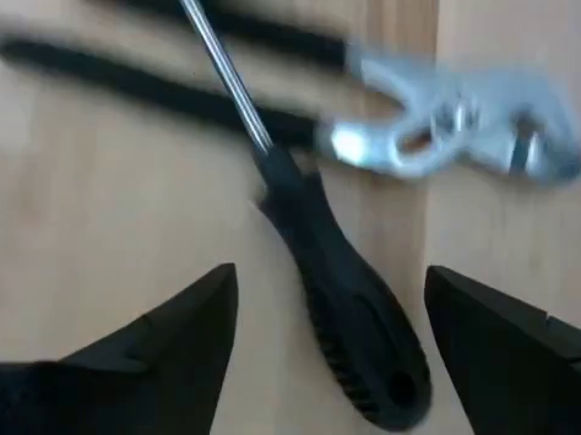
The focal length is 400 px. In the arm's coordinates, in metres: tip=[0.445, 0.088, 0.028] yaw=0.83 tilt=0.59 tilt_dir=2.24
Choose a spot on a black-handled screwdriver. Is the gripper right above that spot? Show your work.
Black-handled screwdriver: at (329, 282)
Spot straight below the gripper: (332, 284)
Gap right in the image ≈ -0.001 m
Gap up in the image ≈ 0.001 m
Image right, in the arm's axes = (cos(yaw), sin(yaw)) = (cos(0.83), sin(0.83)) = (0.675, 0.738)
Image up, in the arm's axes = (-sin(yaw), cos(yaw)) = (-0.738, 0.675)
Move = gap right × image right + gap up × image up = -0.001 × (0.675, 0.738) + 0.001 × (-0.738, 0.675) = (-0.001, 0.000) m
Target = tip + move = (0.445, 0.088) + (-0.001, 0.000) = (0.444, 0.088) m
Length of the move = √((-0.001)² + 0.000²) = 0.001 m
Lined up (within 0.02 m)? 0.001 < 0.02, so yes
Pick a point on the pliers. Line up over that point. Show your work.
Pliers: at (454, 123)
Spot straight below the gripper: (332, 284)
Gap right in the image ≈ 0.046 m
Gap up in the image ≈ 0.057 m
Image right, in the arm's axes = (cos(yaw), sin(yaw)) = (cos(0.83), sin(0.83)) = (0.675, 0.738)
Image up, in the arm's axes = (-sin(yaw), cos(yaw)) = (-0.738, 0.675)
Move = gap right × image right + gap up × image up = 0.046 × (0.675, 0.738) + 0.057 × (-0.738, 0.675) = (-0.011, 0.072) m
Target = tip + move = (0.445, 0.088) + (-0.011, 0.072) = (0.434, 0.160) m
Length of the move = √((-0.011)² + 0.072²) = 0.073 m
Lined up to begin with (within 0.02 m)? 0.073 ≥ 0.02, so no
